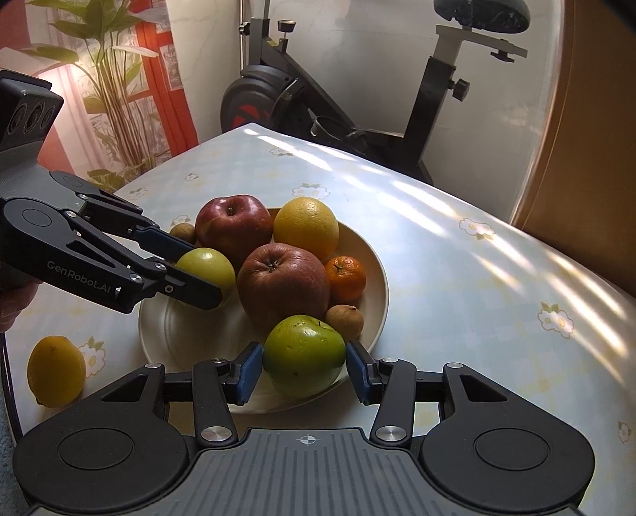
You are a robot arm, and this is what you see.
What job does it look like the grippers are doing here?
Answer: They seem to be picking up fruit from, or placing it on, a plate.
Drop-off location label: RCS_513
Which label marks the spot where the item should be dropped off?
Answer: RCS_513
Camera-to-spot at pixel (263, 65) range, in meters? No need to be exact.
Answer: 0.78
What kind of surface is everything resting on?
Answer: A table with a pale, flower-patterned cloth
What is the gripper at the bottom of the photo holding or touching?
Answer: Its blue-tipped jaws are around a green apple at the front of the plate.
